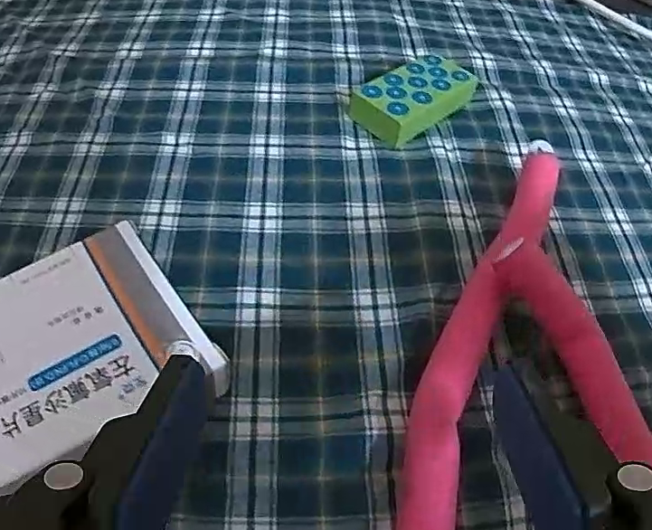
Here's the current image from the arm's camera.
Range to point (105, 298)?
Answer: About 6.1 inches
which of point (300, 423) and point (273, 182) does the camera see from farther away
Answer: Point (273, 182)
Quick check: how far is point (300, 423) from point (567, 288)?
Answer: About 3.8 inches
Find the depth of point (2, 48).
Answer: About 10.4 inches
Tell me if point (318, 457) is farther away than point (565, 144). Yes or no?
Answer: No
What distance separates point (567, 288) from the camera?
Answer: About 6.8 inches
